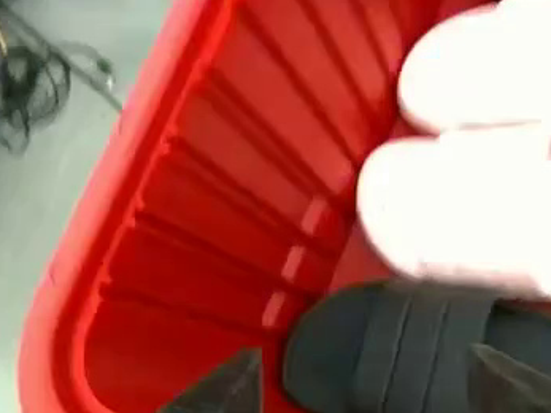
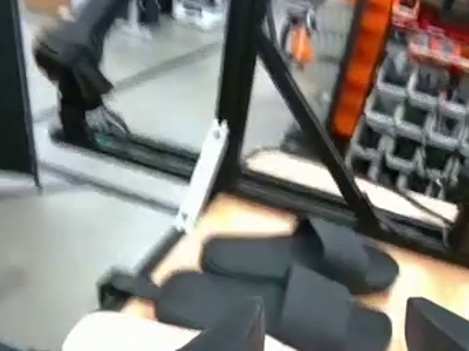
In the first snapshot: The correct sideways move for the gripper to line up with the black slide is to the right.
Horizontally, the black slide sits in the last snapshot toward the right.
